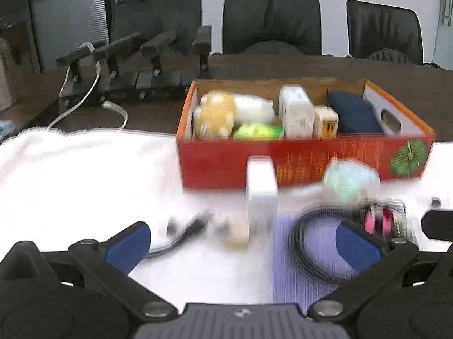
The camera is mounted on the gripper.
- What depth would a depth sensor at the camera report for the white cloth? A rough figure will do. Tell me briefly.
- Approximately 339 mm.
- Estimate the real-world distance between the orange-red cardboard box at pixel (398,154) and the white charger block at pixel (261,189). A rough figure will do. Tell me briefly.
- The distance is about 187 mm.
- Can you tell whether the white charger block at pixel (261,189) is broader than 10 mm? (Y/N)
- Y
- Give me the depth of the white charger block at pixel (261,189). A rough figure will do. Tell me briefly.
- It's roughly 275 mm from the lens.
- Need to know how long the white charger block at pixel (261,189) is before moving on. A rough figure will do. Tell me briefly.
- Somewhere around 80 mm.
